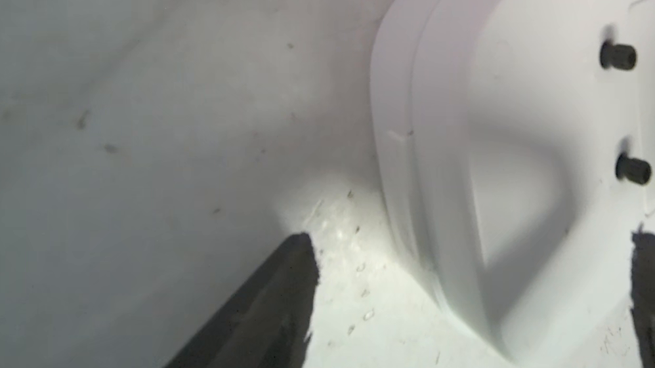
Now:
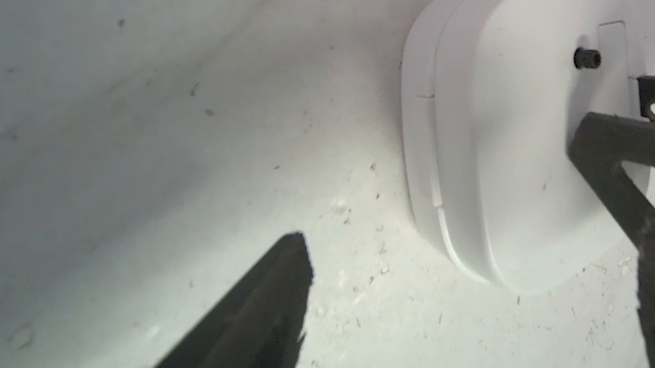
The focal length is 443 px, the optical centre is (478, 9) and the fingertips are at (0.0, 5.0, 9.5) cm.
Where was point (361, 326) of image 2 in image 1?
out of view
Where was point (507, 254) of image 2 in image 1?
[521, 321]
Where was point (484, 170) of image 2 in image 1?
[483, 210]
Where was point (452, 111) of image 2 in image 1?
[439, 146]
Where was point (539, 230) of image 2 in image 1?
[560, 285]
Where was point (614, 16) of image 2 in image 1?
out of view
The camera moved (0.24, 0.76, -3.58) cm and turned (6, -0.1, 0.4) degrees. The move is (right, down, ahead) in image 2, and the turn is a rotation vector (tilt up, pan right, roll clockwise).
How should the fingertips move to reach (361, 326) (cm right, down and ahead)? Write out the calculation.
Match in image 1: out of view, so can't triangulate
Estimated depth: about 13.7 cm
Right of the camera: about -3.6 cm
Down from the camera: about 9.2 cm
From the fingertips = (right, down, depth) - fingertips = (-3.6, 9.2, 13.7) - (0.0, 5.0, 9.5) = (-3.6, 4.2, 4.2) cm
Is that point where the fingertips would close? no
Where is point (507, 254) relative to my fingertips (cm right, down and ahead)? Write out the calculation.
Match in image 1: (521, 321)
Lens distortion: small
Corrected for the turn = (521, 321) rotated by (-6, 0.1, -0.4) degrees = (528, 396)
Parallax in y = 396 - 254 = 142 px
Pixels from centre = 396 - 9 = 387 px
Depth = (focal length * move down - pixels from centre * move ahead) / parallax = (443 * 0.76 - 387 * (-3.58)) / 142 = (336.68 - (-1385.46)) / 142 = 1722.14 / 142 = 12.1 cm
Right of the camera: about 0.8 cm
Down from the camera: about 6.2 cm
From the fingertips = (right, down, depth) - fingertips = (0.8, 6.2, 12.1) - (0.0, 5.0, 9.5) = (0.8, 1.2, 2.6) cm
Is that point where the fingertips would close? no
